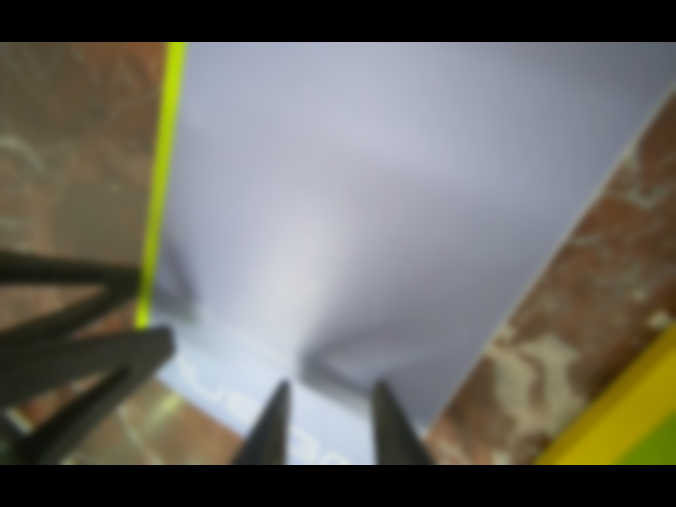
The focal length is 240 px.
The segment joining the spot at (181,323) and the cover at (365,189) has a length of one hundred twelve millimetres.
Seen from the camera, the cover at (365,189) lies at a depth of eighty-two millimetres.
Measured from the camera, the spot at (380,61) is seventy-three millimetres away.
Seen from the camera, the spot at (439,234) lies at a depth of seventy-nine millimetres.
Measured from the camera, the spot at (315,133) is eighty-two millimetres away.
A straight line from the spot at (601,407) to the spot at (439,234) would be seventy-one millimetres long.
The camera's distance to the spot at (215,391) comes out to one hundred twenty-seven millimetres.
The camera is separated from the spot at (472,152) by seventy-two millimetres.
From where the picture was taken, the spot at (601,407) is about seventy-five millimetres away.
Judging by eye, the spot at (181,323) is one hundred twenty-two millimetres from the camera.
